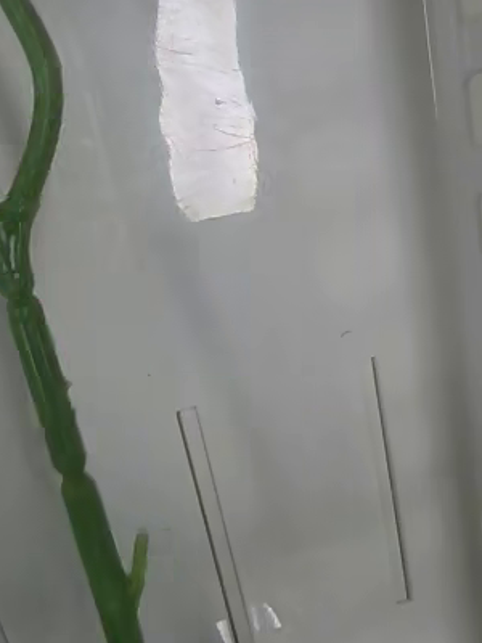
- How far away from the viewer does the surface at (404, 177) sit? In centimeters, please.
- 15.1 centimeters
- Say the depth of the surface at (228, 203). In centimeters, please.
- 14.2 centimeters
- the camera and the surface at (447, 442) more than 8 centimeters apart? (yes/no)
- yes
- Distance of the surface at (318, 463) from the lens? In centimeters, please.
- 15.7 centimeters
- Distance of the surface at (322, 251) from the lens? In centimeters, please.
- 14.9 centimeters
